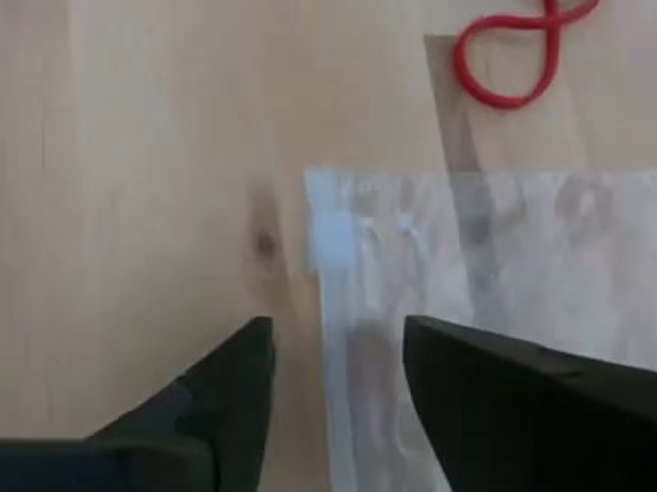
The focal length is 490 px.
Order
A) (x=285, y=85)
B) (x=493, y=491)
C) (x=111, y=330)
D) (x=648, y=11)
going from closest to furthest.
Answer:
(x=493, y=491) < (x=111, y=330) < (x=285, y=85) < (x=648, y=11)

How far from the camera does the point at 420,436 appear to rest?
115mm

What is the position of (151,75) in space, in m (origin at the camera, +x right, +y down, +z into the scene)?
(-0.041, -0.040, 0.112)

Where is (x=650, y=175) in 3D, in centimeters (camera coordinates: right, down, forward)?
(9.2, -2.0, 14.8)

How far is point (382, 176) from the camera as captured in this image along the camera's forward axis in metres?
0.124

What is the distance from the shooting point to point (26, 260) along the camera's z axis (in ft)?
0.320

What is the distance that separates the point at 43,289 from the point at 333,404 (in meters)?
0.067

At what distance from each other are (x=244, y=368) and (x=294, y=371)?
1.28 inches

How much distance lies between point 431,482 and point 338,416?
0.088 feet

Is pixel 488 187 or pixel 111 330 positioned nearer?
pixel 111 330

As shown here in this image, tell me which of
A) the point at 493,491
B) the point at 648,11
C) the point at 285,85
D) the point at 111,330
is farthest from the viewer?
the point at 648,11

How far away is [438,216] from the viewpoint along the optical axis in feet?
0.415

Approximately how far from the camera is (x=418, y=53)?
13.3cm

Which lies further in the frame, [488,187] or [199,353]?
[488,187]

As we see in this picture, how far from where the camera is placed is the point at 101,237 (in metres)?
0.103

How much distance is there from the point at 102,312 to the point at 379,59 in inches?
3.61

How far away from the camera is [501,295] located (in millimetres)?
128

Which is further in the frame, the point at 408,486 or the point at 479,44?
the point at 479,44

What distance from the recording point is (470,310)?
0.124 metres

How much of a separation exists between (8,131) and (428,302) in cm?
10.3

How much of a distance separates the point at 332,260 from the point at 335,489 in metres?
0.051

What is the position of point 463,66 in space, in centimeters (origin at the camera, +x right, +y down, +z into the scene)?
(3.5, -4.8, 13.4)

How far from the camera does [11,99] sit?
0.102 m
